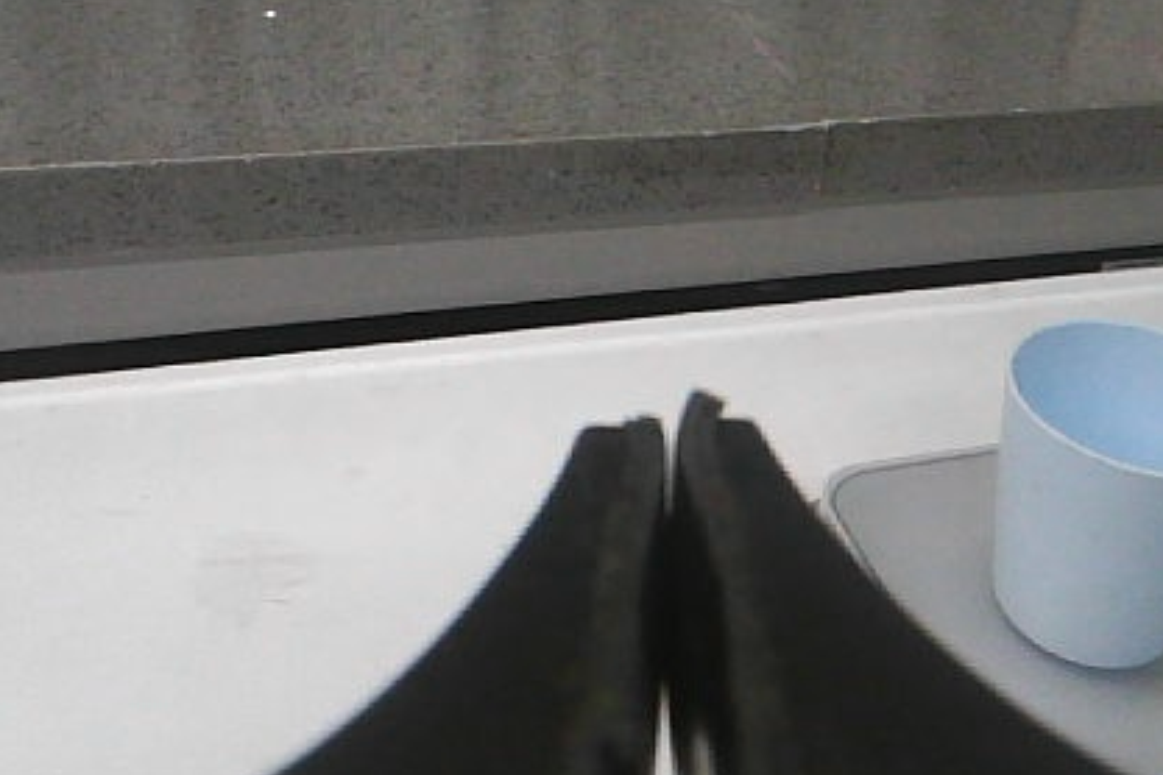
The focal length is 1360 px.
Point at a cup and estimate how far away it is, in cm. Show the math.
Location: (1100, 416)
Endpoints: (1110, 668), (1152, 331)
Size in pixels = √((1152 - 1110)² + (668 - 331)²) = 340 px
True size ≈ 9.9 cm
Distance from the camera = focal length · true size / size in pixels = 1360 · 9.9 / 340 = 39.6 cm
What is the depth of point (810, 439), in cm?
55.1
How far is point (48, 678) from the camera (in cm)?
42.0
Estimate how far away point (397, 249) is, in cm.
57.1
